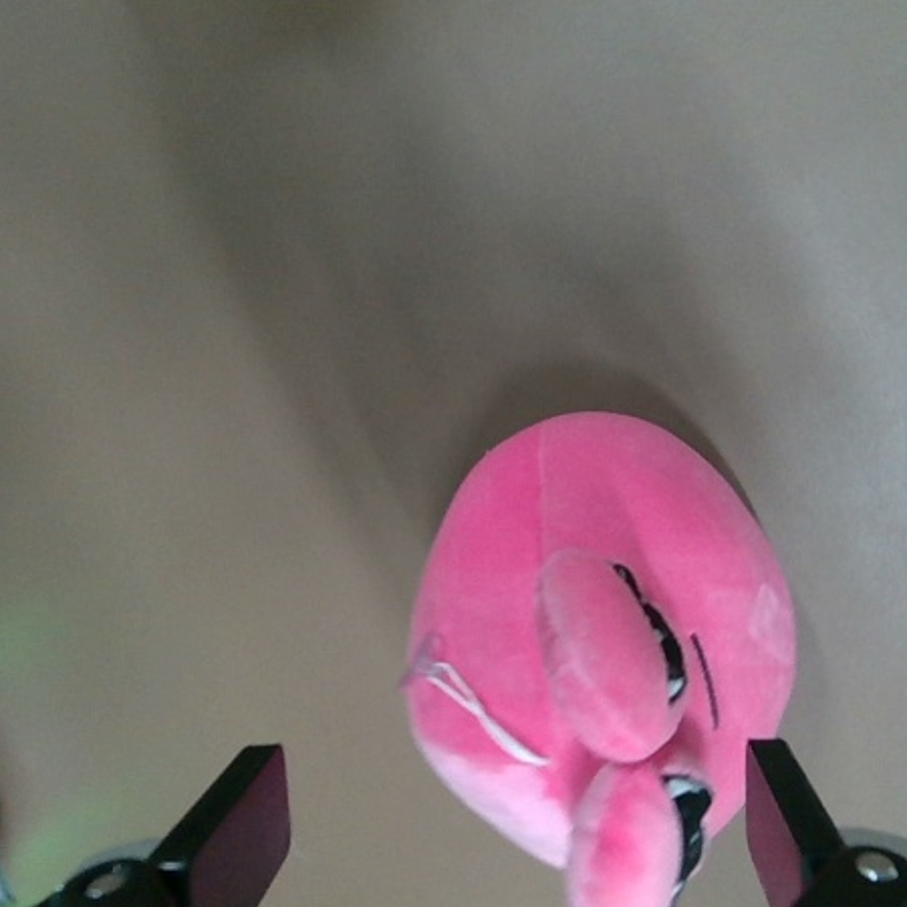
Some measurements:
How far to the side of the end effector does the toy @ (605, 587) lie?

From here, 2.1 centimeters to the right.

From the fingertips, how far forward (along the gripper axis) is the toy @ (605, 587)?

The toy @ (605, 587) is 5.5 centimeters ahead.

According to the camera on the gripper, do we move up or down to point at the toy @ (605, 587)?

The answer is up.

